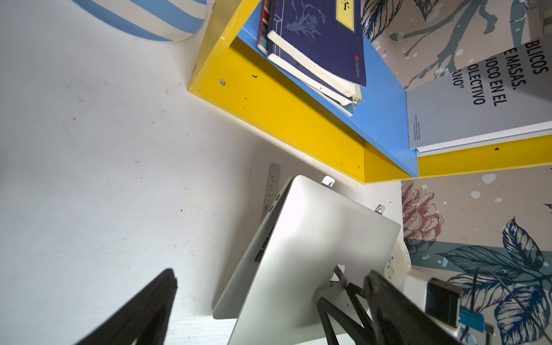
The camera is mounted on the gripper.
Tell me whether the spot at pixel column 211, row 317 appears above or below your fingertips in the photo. below
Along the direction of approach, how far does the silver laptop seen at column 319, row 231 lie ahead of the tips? 131 mm
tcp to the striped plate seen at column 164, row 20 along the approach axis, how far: 278 mm
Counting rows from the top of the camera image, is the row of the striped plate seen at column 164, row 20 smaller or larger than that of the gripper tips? smaller
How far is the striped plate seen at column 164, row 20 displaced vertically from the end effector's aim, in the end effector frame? up 140 mm
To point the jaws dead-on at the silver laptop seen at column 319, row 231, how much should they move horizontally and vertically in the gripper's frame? right 62 mm, then down 98 mm
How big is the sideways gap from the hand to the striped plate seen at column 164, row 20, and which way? left 157 mm
